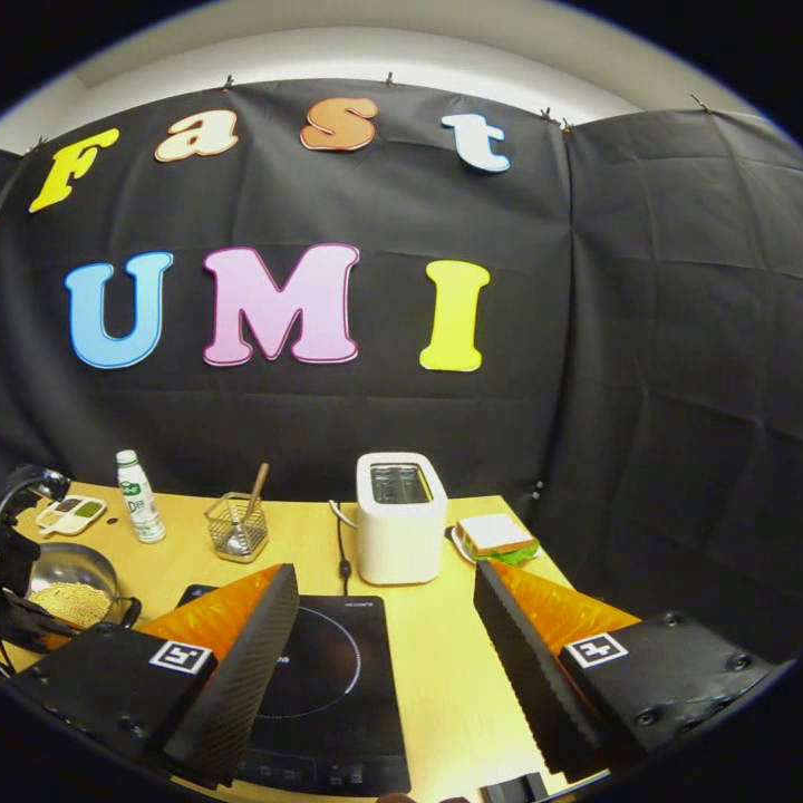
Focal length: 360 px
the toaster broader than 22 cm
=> No.
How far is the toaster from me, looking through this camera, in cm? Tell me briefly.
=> Depth: 51.8 cm.
